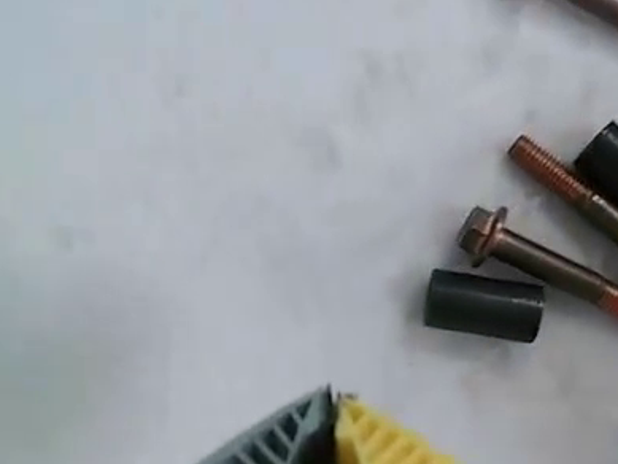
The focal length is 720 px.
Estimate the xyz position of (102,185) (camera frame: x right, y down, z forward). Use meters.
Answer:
(-0.066, -0.015, 0.241)

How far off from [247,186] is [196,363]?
0.06 m

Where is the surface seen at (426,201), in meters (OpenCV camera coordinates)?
(0.037, -0.010, 0.226)

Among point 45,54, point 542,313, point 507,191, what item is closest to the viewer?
point 542,313

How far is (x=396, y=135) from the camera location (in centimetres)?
23.0

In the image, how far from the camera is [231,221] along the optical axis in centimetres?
23.4

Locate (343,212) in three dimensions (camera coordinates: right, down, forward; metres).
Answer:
(0.011, -0.006, 0.229)

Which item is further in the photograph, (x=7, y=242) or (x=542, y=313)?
(x=7, y=242)

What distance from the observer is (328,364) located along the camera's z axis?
224mm

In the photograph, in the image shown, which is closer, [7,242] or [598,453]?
[598,453]

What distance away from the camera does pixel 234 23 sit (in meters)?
0.24

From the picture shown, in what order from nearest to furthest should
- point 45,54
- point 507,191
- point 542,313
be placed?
point 542,313 → point 507,191 → point 45,54

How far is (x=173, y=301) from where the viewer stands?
23.3cm

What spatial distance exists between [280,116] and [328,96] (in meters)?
0.02

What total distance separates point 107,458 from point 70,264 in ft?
0.20

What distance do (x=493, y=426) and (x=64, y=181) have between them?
6.20 inches

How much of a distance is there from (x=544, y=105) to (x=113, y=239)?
14.5 centimetres

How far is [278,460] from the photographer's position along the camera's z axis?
4.06 inches

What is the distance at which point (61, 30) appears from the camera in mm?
249

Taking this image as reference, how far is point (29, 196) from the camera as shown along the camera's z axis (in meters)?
0.24

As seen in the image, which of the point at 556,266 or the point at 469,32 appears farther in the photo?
the point at 469,32

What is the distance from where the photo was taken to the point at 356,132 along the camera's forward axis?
23.2 cm

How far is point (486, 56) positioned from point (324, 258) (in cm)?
8.4
